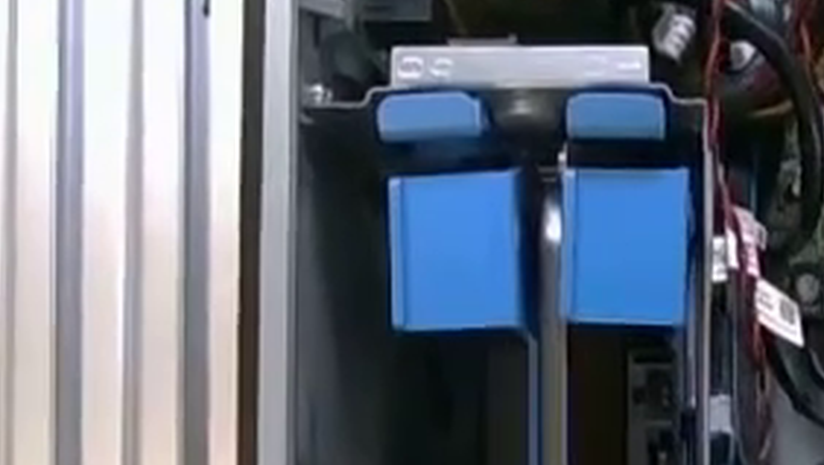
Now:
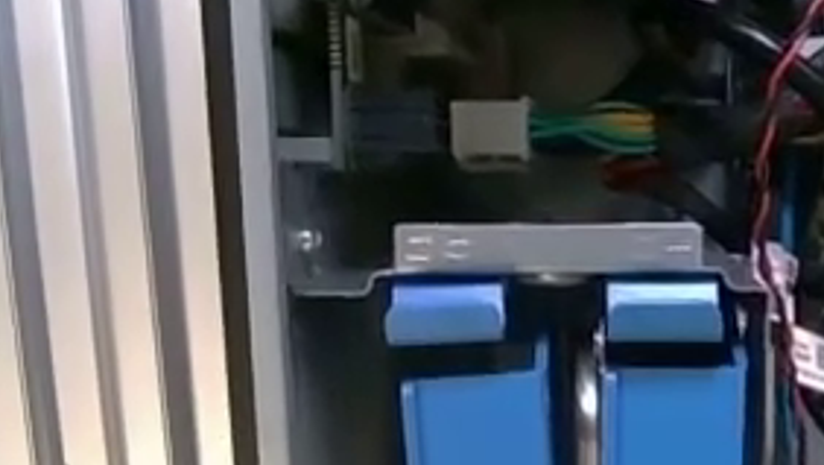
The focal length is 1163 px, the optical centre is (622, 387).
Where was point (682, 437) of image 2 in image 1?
[632, 229]
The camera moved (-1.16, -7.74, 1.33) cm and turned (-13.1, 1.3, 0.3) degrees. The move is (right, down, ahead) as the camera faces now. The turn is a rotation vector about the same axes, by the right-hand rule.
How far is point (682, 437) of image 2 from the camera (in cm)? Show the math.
Match in image 1: (632, 229)
Lens distortion: small
Corrected for the turn = (632, 229) rotated by (13.1, -1.3, -0.3) degrees = (604, -56)
Shift in y = -56 - 437 = -493 px
Pixels from centre = -56 - 387 = -443 px
Depth = (focal length * move down - pixels from centre * move ahead) / shift = (1163 * (-7.74) - (-443) * 1.33) / (-493) = (-9001.62 - (-589.19)) / (-493) = -8412.43 / (-493) = 17.1 cm
